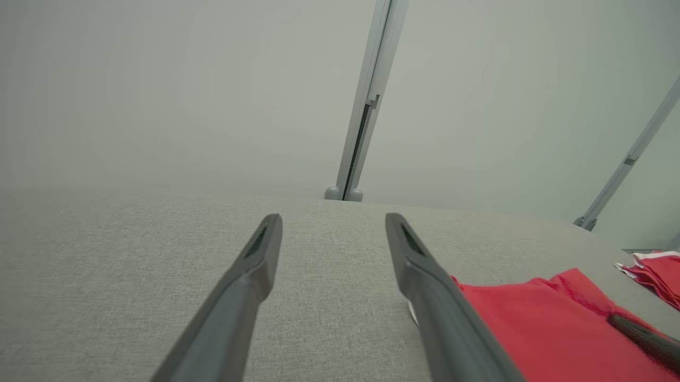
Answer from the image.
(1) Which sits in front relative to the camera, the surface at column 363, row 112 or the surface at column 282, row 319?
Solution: The surface at column 282, row 319, it seems.
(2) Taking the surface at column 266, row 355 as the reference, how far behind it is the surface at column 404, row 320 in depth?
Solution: Something like 4.6 centimeters.
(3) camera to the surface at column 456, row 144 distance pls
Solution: It's roughly 76.1 centimeters from the lens.
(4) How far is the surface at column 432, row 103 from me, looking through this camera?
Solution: Close to 68.7 centimeters.
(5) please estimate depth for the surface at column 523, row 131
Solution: Its depth is about 78.2 centimeters.
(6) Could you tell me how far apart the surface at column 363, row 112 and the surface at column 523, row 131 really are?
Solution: It's about 50.7 centimeters.
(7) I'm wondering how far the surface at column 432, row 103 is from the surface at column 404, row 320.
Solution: approx 61.8 centimeters
